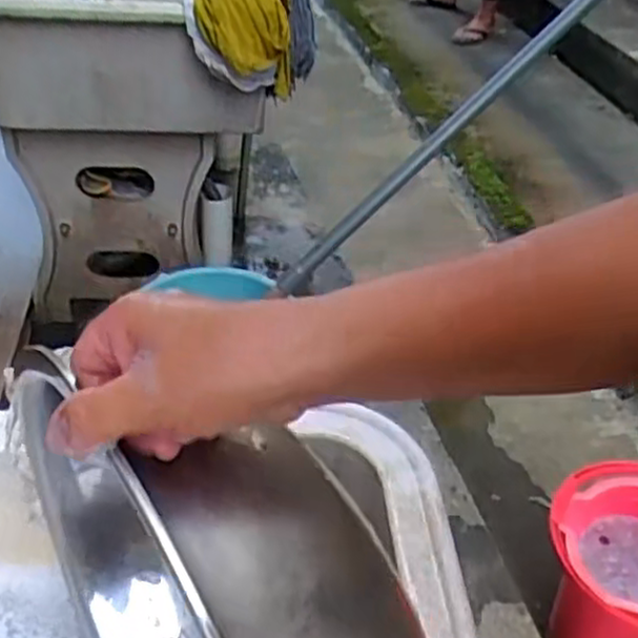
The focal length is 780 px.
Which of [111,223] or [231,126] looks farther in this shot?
[111,223]

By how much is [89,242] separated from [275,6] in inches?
25.58

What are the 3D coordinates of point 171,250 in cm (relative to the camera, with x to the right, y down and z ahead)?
(-31.0, -14.4, 163.3)

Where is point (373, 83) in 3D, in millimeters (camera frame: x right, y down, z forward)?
(197, -849, 2803)

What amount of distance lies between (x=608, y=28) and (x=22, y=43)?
1985 mm

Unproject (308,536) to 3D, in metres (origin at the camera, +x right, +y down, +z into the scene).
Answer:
(-0.005, 0.095, 0.344)

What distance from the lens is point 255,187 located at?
211.6 centimetres

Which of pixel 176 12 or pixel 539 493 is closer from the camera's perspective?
pixel 176 12

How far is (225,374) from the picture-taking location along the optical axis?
0.982ft

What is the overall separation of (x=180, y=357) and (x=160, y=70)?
1043 millimetres

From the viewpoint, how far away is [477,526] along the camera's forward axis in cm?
145.9

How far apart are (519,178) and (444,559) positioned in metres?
2.23

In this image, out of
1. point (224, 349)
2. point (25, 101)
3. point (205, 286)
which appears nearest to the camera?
point (224, 349)

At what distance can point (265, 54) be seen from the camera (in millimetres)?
1256

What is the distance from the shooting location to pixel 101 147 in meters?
1.42

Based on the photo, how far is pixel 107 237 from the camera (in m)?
1.58

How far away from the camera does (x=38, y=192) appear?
1.51 metres

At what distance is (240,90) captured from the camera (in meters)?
1.30

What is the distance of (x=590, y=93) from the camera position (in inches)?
102.83

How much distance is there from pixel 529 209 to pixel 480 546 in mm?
1318

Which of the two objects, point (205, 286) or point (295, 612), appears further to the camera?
point (205, 286)

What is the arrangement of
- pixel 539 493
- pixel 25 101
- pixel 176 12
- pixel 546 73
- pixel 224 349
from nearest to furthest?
1. pixel 224 349
2. pixel 176 12
3. pixel 25 101
4. pixel 539 493
5. pixel 546 73

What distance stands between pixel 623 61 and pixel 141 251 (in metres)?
1.87
